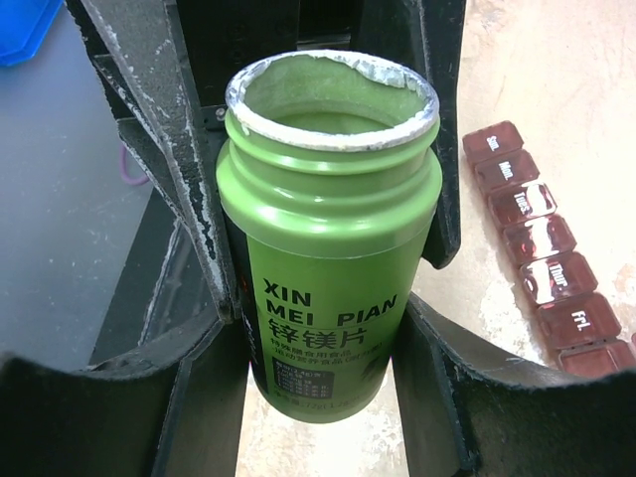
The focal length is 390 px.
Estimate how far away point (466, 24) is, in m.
0.38
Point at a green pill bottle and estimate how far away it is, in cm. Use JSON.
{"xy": [330, 171], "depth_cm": 6.2}
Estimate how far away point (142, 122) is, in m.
0.10
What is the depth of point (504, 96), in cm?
33.8
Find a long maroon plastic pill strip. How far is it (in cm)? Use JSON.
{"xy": [579, 325], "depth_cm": 23.3}
